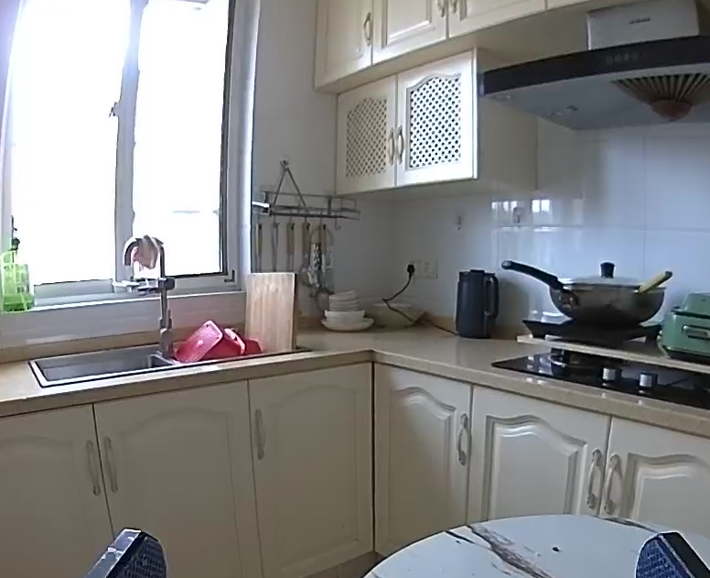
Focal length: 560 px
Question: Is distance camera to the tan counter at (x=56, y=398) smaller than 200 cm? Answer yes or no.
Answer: yes

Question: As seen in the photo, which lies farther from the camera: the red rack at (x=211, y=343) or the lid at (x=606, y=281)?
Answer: Of the red rack at (x=211, y=343) and the lid at (x=606, y=281), the one farther from the camera is the red rack.

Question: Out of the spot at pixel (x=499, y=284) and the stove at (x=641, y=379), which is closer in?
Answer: Depth-wise, of the spot at pixel (x=499, y=284) and the stove at (x=641, y=379), the nearer is the stove at (x=641, y=379).

